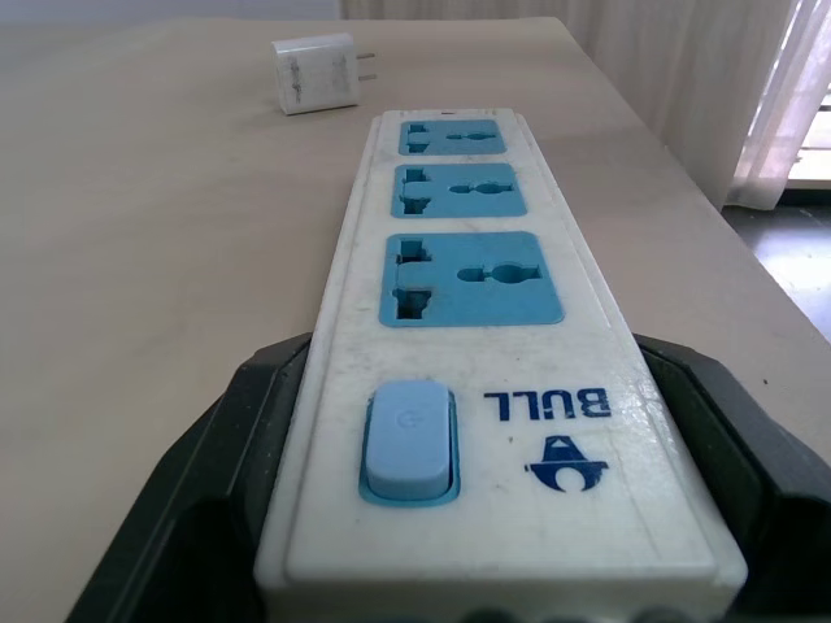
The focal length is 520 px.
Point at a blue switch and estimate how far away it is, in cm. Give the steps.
Pixel: (408, 451)
Endpoints: (365, 441), (453, 441)
Apparent size = 453 - 365 = 88 px
Physical size ≈ 1.2 cm
Depth = focal length * physical size / apparent size = 520 * 1.2 / 88 = 7.1 cm
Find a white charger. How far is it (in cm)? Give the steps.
Pixel: (318, 77)
Endpoints: (277, 78), (358, 68)
Apparent size = sqrt((358 - 277)^2 + (78 - 68)^2) = 82 px
Physical size ≈ 4.4 cm
Depth = focal length * physical size / apparent size = 520 * 4.4 / 82 = 27.9 cm
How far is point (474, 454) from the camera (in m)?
0.069
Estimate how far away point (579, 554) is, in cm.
5.9
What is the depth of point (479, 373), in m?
0.080
